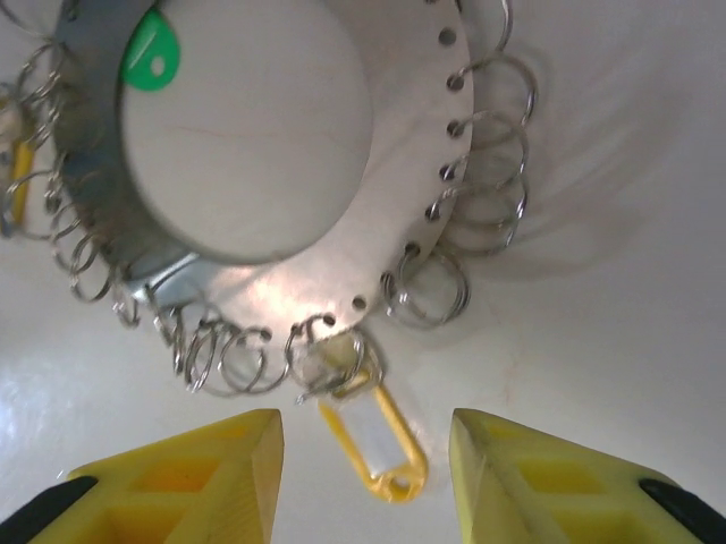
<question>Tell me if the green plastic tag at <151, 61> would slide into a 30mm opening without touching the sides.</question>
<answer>Yes</answer>
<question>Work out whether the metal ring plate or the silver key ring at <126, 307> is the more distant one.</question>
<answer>The silver key ring</answer>
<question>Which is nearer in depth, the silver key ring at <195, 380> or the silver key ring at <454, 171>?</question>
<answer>The silver key ring at <454, 171></answer>
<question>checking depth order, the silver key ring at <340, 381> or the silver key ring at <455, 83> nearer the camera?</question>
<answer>The silver key ring at <455, 83></answer>
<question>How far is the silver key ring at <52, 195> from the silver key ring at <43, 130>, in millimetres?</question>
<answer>About 22mm</answer>
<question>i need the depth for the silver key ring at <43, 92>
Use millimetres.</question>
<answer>About 150mm</answer>
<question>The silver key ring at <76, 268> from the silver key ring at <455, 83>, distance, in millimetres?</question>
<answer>About 143mm</answer>
